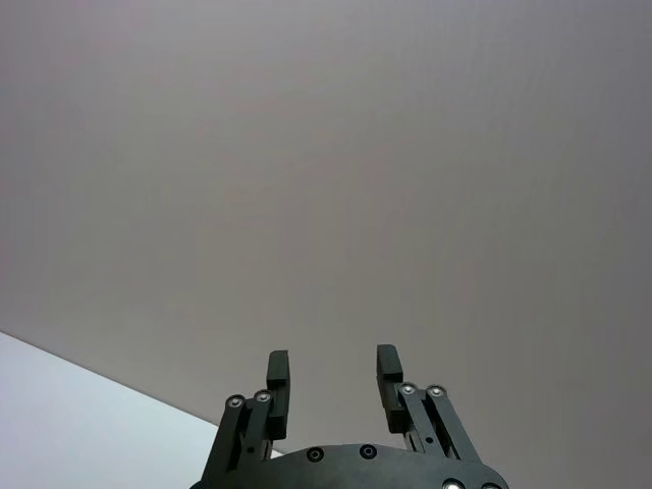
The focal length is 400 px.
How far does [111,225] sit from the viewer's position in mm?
552

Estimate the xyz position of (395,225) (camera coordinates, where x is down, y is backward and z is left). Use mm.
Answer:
(-18, -383, -69)

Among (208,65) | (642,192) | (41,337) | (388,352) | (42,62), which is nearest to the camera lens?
(388,352)

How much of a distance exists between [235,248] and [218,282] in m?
0.052

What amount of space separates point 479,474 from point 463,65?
13.11 inches

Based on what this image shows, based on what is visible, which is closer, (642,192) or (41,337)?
(642,192)

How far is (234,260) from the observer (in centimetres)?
47.1

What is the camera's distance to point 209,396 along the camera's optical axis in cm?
51.0

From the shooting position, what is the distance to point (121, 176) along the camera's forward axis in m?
0.531

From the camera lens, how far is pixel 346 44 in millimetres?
383

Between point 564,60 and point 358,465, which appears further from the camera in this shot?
point 564,60

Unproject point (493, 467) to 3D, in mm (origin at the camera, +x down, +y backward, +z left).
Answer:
(203, -364, -155)

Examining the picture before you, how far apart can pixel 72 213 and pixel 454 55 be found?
0.554 metres

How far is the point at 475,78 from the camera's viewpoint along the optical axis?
33.9 cm

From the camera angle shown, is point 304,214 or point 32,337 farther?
point 32,337

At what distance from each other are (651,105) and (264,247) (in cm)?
36.0

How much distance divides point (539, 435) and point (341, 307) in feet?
0.685

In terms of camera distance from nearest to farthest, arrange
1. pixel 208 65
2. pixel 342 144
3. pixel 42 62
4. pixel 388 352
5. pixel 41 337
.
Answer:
1. pixel 388 352
2. pixel 342 144
3. pixel 208 65
4. pixel 42 62
5. pixel 41 337

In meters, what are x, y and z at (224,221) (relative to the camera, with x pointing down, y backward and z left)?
(-0.027, -0.470, 0.116)

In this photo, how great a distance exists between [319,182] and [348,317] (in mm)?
142

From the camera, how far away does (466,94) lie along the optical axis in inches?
13.51

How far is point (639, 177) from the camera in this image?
0.296m

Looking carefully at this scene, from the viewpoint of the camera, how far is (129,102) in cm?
51.0
